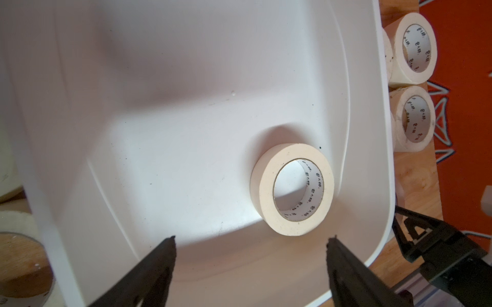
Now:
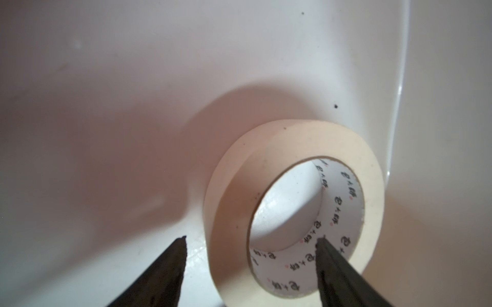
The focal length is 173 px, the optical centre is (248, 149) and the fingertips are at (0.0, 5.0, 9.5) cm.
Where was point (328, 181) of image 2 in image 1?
[310, 180]
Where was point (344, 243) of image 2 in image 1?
[311, 208]
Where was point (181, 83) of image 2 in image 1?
[260, 117]
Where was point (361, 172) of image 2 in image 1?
[324, 174]
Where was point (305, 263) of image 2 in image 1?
[291, 215]
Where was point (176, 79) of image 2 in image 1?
[258, 115]
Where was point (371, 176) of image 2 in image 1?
[329, 178]
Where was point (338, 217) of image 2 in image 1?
[311, 199]
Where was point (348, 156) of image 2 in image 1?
[319, 164]
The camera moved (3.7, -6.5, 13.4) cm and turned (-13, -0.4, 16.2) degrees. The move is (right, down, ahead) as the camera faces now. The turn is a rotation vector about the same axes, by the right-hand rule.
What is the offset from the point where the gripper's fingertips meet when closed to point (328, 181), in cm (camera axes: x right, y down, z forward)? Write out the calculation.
In image 1: (310, 180)
Lens distortion: small
With the camera's turn undone = (310, 180) rotated by (13, 0.4, -16.2) degrees = (312, 122)
Disparity in y = 122 − 181 = -59 px
Pixels from centre = 122 − 149 = -27 px
Depth = (focal length × move down − pixels from centre × move ahead) ÷ disparity = (173 × (-6.5) − (-27) × 13.4) ÷ (-59) = (-1124.5 − (-361.8)) ÷ (-59) = -762.7 ÷ (-59) = 12.9 cm
Right of the camera ≈ 6.0 cm
Down from the camera ≈ 2.2 cm
Offset = (right, down, depth) − fingertips = (6.0, 2.2, 12.9) − (0.0, 5.0, 9.5) = (6.0, -2.8, 3.4) cm
If I closed now, would that point be between the fingertips? no
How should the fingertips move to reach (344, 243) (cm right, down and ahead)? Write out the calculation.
In image 1: (311, 208)
Lens distortion: small
With the camera's turn undone = (311, 208) rotated by (13, 0.4, -16.2) degrees = (318, 148)
Disparity in y = 148 − 243 = -95 px
Pixels from centre = 148 − 149 = -1 px
Depth = (focal length × move down − pixels from centre × move ahead) ÷ disparity = (173 × (-6.5) − (-1) × 13.4) ÷ (-95) = (-1124.5 − (-13.4)) ÷ (-95) = -1111.1 ÷ (-95) = 11.7 cm
Right of the camera ≈ 6.5 cm
Down from the camera ≈ 6.0 cm
Offset = (right, down, depth) − fingertips = (6.5, 6.0, 11.7) − (0.0, 5.0, 9.5) = (6.5, 1.0, 2.2) cm
If I closed now, would that point be between the fingertips? no
